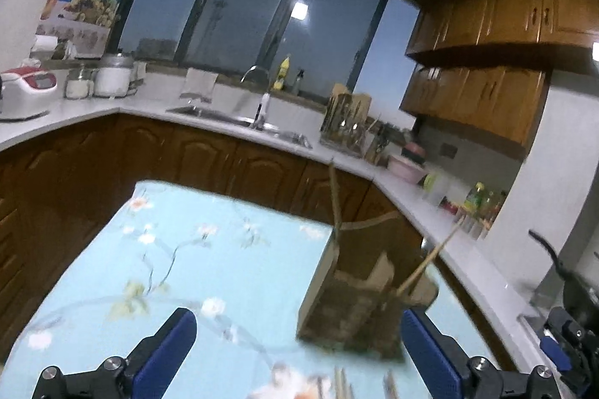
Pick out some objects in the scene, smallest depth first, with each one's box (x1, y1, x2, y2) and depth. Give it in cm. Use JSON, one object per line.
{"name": "brown utensil holder", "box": [297, 173, 438, 359], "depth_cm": 29.2}
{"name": "white container", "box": [94, 67, 132, 98], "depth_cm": 110.2}
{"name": "white container", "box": [424, 171, 451, 206], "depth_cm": 121.5}
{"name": "metal kitchen sink", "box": [166, 106, 312, 149], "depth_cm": 146.8}
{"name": "yellow dish soap bottle", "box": [273, 54, 290, 90], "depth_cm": 151.7}
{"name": "silver faucet", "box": [241, 65, 271, 130], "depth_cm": 152.0}

